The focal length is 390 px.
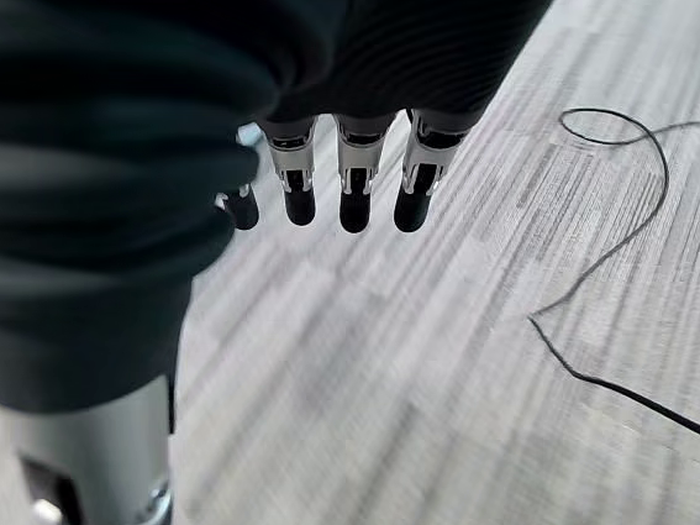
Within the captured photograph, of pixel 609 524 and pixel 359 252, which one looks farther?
pixel 359 252

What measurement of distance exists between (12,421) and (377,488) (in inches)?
22.87

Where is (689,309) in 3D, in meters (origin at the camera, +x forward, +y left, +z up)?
(0.607, -0.506, -0.071)

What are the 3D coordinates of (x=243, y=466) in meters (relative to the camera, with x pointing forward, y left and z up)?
(0.578, 0.164, -0.315)

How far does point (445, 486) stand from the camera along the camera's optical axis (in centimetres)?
53.4

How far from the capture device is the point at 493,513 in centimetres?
51.3

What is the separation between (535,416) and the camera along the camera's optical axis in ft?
1.837

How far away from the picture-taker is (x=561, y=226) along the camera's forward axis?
27.33 inches

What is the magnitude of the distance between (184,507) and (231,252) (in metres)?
0.441

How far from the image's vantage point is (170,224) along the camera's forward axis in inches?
2.32

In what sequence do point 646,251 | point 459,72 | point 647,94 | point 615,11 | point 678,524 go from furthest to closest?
point 615,11 > point 647,94 > point 646,251 > point 678,524 > point 459,72

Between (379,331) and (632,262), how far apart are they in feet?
1.369

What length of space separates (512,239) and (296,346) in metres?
0.417

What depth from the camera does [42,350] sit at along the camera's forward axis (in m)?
0.049

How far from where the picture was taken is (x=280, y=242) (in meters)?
0.756

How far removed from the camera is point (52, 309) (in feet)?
0.156

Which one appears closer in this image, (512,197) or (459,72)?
(459,72)
